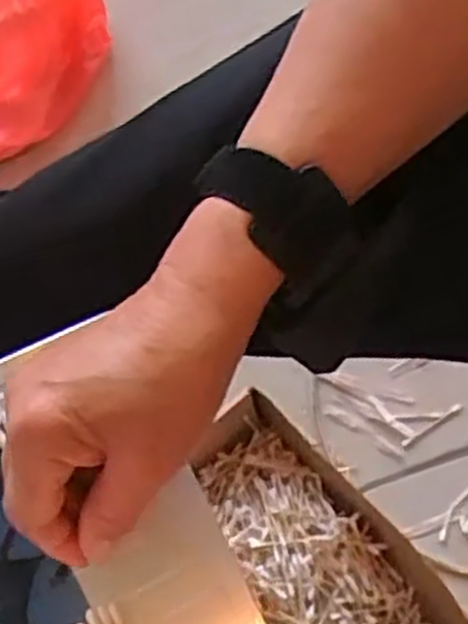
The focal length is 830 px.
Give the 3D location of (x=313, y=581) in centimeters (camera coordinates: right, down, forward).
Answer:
(6.9, 24.1, 74.6)

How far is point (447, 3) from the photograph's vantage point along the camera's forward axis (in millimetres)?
302

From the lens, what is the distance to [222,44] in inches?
42.44

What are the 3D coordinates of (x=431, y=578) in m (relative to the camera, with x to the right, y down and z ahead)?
(0.180, 0.248, 0.793)

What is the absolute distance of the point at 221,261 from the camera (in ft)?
0.989

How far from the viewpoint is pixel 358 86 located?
302 millimetres

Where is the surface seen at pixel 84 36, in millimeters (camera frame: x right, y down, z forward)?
(-165, -298, 890)

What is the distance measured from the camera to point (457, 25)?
0.307 m

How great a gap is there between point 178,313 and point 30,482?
83mm

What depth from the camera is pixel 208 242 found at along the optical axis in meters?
0.307

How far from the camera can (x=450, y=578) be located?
80.8 cm

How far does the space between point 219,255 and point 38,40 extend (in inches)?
25.05

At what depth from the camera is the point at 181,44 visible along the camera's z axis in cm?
103.8

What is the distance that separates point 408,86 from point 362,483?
56.7 cm

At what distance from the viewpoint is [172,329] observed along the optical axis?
11.59 inches
